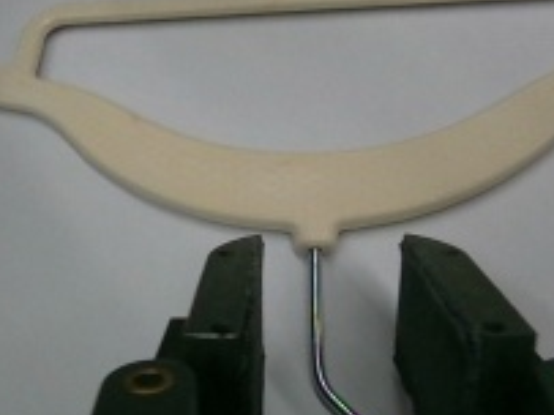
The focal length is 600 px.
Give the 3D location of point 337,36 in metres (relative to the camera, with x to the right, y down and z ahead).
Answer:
(0.015, -0.043, 0.155)

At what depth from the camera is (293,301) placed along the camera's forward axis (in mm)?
119

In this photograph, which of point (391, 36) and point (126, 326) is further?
point (391, 36)

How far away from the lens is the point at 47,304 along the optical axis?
0.125 meters

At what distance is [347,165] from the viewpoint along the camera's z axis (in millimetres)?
132

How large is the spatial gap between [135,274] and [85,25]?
0.079 metres

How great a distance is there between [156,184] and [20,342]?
4.4cm

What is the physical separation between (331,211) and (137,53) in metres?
0.072

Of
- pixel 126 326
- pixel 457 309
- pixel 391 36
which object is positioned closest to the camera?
pixel 457 309

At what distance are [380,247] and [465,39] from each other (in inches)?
2.44

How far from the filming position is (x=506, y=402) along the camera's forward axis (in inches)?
2.68

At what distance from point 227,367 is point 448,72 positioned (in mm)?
103

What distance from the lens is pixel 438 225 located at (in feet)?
0.409

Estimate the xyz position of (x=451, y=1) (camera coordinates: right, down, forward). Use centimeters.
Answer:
(4.5, -5.3, 15.6)

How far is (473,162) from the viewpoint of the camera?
0.425 ft

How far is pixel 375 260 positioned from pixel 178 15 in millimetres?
88

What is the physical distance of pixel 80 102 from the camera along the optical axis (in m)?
0.148

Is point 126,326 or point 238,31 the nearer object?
point 126,326

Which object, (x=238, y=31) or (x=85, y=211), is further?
(x=238, y=31)

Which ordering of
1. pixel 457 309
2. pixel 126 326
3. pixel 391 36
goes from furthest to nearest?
pixel 391 36 → pixel 126 326 → pixel 457 309

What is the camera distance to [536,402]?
0.207 ft

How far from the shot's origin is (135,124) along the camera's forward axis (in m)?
0.144

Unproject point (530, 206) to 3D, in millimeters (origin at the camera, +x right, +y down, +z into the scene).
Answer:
(54, 0, 125)
